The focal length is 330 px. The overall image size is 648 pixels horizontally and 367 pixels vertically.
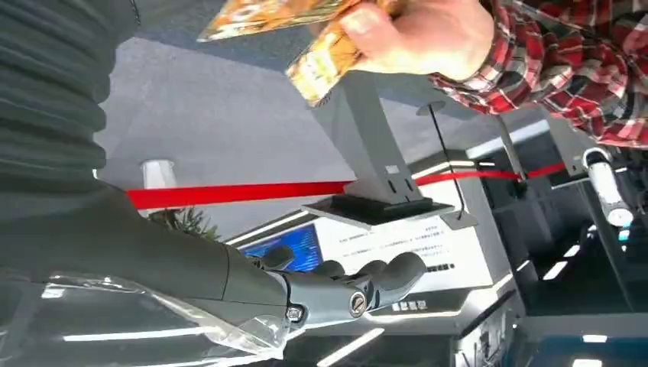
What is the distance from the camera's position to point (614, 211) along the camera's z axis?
4.746 ft

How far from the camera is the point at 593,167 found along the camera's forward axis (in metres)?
1.483

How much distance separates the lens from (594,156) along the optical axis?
4.953ft

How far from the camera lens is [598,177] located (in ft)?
4.832
